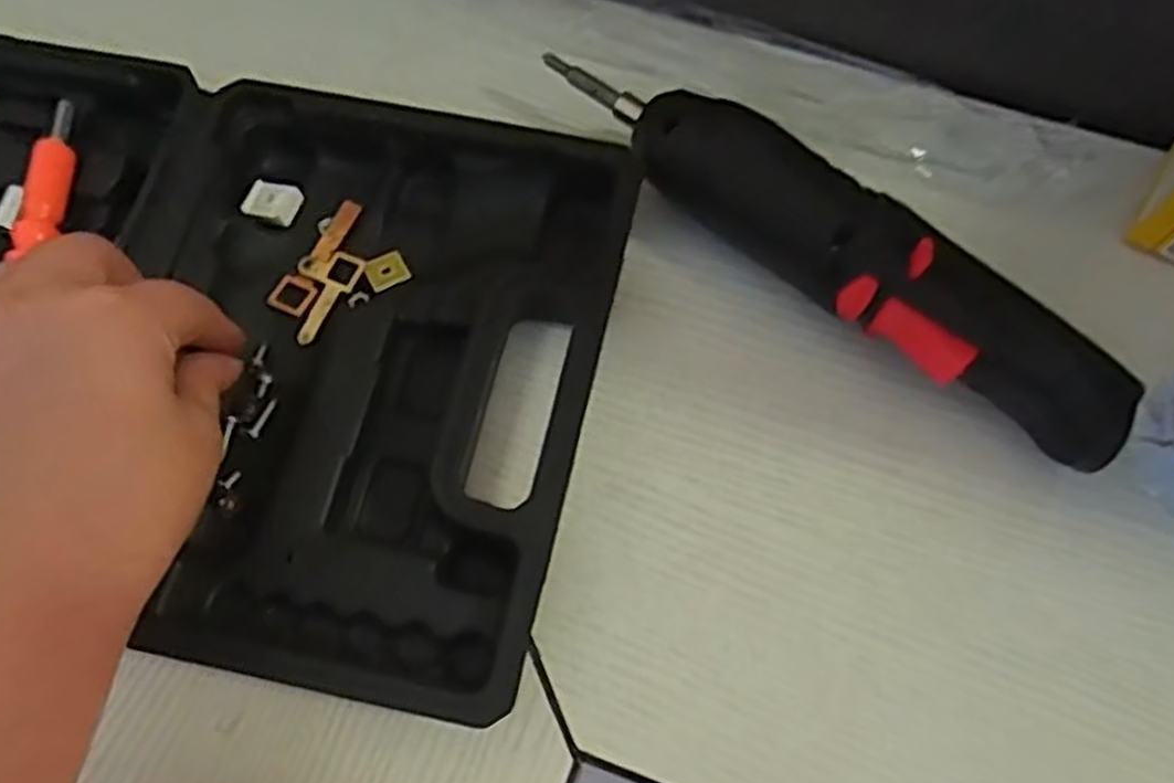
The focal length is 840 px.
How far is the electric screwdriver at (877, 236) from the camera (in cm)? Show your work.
Edges: (546, 55), (1128, 440)
Physical size across the view ≈ 25.2 cm
Size in pixels = √((1128 - 546)² + (440 - 55)²) = 698 px
Depth = focal length × physical size / size in pixels = 840 × 25.2 / 698 = 30.3 cm
